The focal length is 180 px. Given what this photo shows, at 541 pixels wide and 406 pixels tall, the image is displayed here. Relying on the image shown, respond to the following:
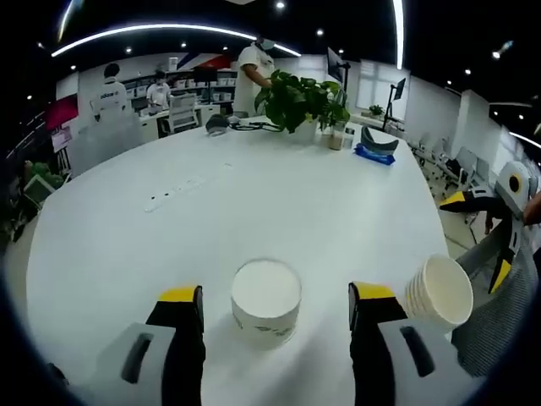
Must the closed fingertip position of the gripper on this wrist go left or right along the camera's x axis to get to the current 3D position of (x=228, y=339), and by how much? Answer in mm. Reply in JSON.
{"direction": "left", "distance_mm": 46}

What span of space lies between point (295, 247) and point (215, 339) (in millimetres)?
172

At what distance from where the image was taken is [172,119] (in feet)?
7.169

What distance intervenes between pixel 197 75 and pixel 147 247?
13.146 feet

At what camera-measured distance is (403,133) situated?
2362 millimetres

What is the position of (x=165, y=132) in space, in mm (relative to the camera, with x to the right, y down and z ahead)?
(-1756, -1124, 2311)

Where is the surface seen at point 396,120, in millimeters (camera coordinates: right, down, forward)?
(1955, -1315, 2147)

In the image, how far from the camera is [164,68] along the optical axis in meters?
3.089

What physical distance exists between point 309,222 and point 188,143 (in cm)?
63.2

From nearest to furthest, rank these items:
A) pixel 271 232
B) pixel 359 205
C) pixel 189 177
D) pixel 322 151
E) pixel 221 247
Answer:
pixel 221 247, pixel 271 232, pixel 359 205, pixel 189 177, pixel 322 151

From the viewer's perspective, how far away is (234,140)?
0.701m

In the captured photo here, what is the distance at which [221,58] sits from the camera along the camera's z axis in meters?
4.483

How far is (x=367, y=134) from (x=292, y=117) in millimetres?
337

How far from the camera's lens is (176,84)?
3.630 meters

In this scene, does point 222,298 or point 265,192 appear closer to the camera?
point 222,298

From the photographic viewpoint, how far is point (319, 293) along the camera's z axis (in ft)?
0.654

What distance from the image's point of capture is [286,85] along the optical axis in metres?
0.532

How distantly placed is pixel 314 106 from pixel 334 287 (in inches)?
24.09

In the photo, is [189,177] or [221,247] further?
[189,177]

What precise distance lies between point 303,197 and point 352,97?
583.8 cm

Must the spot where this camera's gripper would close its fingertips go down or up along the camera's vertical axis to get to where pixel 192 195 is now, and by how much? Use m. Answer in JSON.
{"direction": "up", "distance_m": 0.065}

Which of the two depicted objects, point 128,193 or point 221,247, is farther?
point 128,193

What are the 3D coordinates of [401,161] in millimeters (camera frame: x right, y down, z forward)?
(618, -199, 699)

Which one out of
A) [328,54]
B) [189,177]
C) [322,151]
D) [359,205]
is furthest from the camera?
[328,54]

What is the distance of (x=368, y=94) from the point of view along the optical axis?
4.201m

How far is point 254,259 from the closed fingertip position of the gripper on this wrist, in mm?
120

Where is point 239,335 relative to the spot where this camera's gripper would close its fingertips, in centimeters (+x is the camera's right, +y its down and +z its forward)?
(-3.5, 9.1, 2.5)
